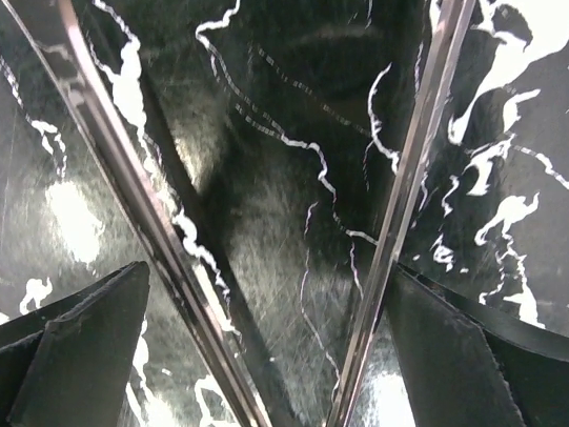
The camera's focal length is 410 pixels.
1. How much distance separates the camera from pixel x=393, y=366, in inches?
approx. 6.6 in
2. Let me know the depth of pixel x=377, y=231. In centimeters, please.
approx. 14.9 cm
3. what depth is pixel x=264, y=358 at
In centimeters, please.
approx. 17.2 cm
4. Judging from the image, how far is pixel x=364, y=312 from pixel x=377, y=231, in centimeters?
approx. 3.4 cm
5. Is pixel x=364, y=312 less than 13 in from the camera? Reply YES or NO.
YES
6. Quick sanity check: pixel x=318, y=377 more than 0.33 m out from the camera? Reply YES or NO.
NO
